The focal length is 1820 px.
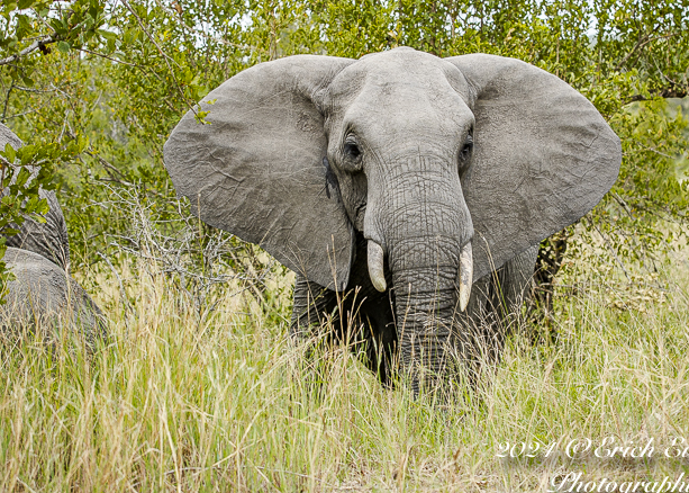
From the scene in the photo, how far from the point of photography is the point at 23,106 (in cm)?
1685

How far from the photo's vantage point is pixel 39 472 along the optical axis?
680 centimetres

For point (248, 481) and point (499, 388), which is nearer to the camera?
point (248, 481)

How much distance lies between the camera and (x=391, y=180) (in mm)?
9082

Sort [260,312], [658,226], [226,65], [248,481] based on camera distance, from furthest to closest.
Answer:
1. [658,226]
2. [226,65]
3. [260,312]
4. [248,481]

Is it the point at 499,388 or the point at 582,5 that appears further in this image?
the point at 582,5

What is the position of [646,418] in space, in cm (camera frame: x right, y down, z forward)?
(131, 74, 784)

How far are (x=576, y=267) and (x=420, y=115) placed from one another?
18.7ft

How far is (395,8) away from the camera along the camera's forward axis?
14.4 meters

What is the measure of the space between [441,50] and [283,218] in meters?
5.11

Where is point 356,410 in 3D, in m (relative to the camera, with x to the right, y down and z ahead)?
(0.06, 0.76, 8.45)

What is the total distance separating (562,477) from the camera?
7419mm

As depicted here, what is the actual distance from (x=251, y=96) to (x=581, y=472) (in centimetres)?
394

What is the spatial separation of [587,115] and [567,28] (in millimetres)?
4434

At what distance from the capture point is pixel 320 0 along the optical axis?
15244 mm

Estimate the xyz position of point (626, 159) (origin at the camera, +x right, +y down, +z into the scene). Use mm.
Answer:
(2425, -749, 15610)

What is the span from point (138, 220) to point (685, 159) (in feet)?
21.4

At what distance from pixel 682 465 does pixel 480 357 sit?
2.50 meters

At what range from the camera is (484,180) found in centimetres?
1033

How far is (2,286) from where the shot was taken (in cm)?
757

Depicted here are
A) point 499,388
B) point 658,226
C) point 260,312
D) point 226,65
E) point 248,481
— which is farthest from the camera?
point 658,226

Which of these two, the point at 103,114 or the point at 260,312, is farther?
the point at 103,114

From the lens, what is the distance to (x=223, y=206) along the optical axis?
1048cm
